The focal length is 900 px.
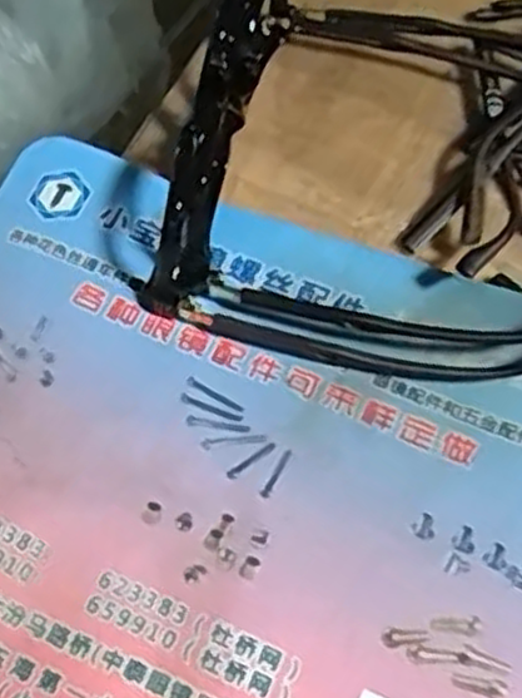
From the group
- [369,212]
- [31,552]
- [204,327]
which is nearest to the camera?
[31,552]

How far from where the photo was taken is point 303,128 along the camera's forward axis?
35.5cm

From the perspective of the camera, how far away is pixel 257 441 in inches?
11.36

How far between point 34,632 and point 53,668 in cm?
1.2

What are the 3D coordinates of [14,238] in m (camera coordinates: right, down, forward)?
(-0.089, -0.040, 0.317)

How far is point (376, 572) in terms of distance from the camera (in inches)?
10.79

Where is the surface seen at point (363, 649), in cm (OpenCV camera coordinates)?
(2.9, 8.6, 26.2)

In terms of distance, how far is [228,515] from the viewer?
27.7cm

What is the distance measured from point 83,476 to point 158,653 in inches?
2.27

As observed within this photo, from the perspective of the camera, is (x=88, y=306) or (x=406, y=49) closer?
(x=88, y=306)

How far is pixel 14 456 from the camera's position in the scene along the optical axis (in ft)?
0.900

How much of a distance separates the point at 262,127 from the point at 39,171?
0.089 meters

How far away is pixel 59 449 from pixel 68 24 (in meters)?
0.701

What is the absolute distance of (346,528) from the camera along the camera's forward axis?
28.0 cm

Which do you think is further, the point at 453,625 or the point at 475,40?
the point at 475,40

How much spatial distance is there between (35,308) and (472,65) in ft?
0.648

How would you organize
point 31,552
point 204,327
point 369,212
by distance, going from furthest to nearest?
point 369,212
point 204,327
point 31,552

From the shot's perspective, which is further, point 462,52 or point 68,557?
point 462,52

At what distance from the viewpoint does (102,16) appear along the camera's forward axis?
3.055 ft

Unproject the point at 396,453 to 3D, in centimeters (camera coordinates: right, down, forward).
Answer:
(4.3, 3.3, 29.3)

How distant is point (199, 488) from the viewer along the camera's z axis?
28.0 centimetres

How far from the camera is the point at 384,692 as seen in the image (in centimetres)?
25.8
